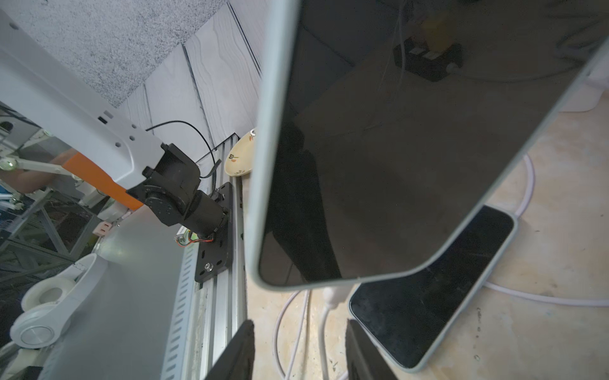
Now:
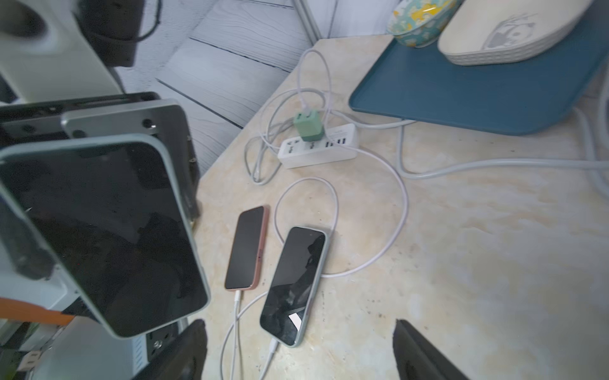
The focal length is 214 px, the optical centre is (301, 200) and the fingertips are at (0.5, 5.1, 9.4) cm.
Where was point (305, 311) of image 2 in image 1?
[443, 330]
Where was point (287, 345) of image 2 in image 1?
[397, 365]
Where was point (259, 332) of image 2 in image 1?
[341, 315]
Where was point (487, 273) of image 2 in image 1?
out of view
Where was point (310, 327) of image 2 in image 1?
[444, 355]
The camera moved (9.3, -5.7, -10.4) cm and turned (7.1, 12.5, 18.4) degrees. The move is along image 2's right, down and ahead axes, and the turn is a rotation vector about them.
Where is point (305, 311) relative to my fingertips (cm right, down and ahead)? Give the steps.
Match in image 1: (443, 330)
Lens distortion: small
With the camera's turn undone = (443, 330) rotated by (-7.1, -12.5, -18.4) degrees = (425, 306)
Disparity in x = 425 − 305 = 120 px
Pixels from centre = 425 − 301 = 124 px
Depth = (focal length × move right − pixels from centre × move ahead) / disparity = (214 × 9.3 − 124 × (-10.4)) / 120 = (1990.2 − (-1289.6)) / 120 = 3279.8 / 120 = 27.3 cm
Right of the camera ≈ 0.5 cm
Down from the camera ≈ 13.3 cm
Offset = (right, down, depth) − fingertips = (0.5, 13.3, 27.3) − (0.5, 5.1, 9.4) = (0.0, 8.2, 17.9) cm
Is that point where the fingertips would close? no
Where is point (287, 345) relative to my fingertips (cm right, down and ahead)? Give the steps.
Match in image 1: (397, 365)
Lens distortion: small
With the camera's turn undone = (397, 365) rotated by (-7.1, -12.5, -18.4) degrees = (402, 359)
Disparity in x = 402 − 287 = 115 px
Pixels from centre = 402 − 301 = 101 px
Depth = (focal length × move right − pixels from centre × move ahead) / disparity = (214 × 9.3 − 101 × (-10.4)) / 115 = (1990.2 − (-1050.4)) / 115 = 3040.6 / 115 = 26.4 cm
Right of the camera ≈ -1.7 cm
Down from the camera ≈ 16.8 cm
Offset = (right, down, depth) − fingertips = (-1.7, 16.8, 26.4) − (0.5, 5.1, 9.4) = (-2.2, 11.7, 17.0) cm
Is that point where the fingertips would close? no
